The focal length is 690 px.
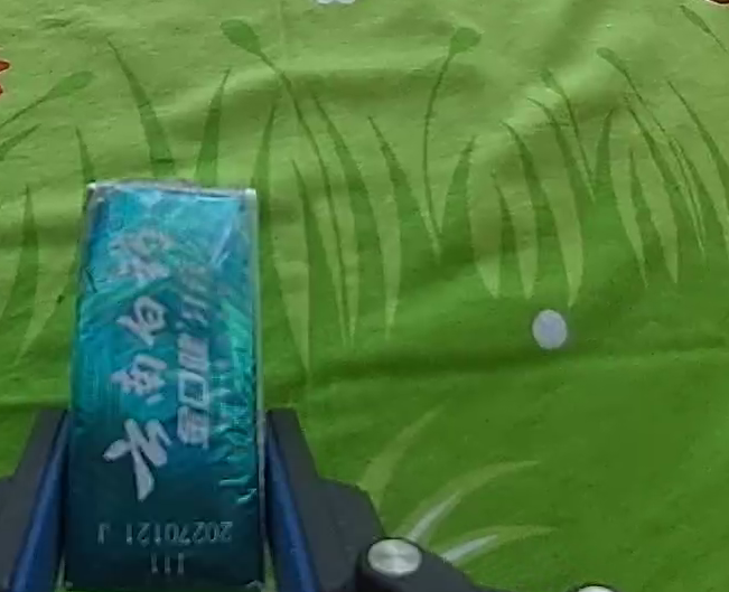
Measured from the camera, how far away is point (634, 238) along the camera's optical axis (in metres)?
0.19

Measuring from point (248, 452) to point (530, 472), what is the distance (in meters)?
0.08

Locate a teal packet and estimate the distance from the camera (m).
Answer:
(167, 379), 0.103 m

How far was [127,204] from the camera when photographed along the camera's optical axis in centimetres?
11.1

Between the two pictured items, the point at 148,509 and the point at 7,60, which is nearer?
the point at 148,509

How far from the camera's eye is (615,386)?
0.17m

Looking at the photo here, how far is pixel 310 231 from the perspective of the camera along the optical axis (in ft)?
0.56

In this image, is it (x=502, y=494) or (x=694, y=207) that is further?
(x=694, y=207)

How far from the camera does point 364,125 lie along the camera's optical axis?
187 mm

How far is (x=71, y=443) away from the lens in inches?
3.85

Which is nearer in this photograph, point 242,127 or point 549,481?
point 549,481

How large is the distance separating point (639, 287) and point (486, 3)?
105 millimetres

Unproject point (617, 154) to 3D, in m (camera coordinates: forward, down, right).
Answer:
(0.198, -0.040, 0.079)

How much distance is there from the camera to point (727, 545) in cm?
15.7

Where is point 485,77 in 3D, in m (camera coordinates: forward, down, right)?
(0.199, -0.064, 0.039)

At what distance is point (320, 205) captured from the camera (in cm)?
17.4

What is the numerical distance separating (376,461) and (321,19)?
131 millimetres

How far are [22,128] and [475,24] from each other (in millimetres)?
144
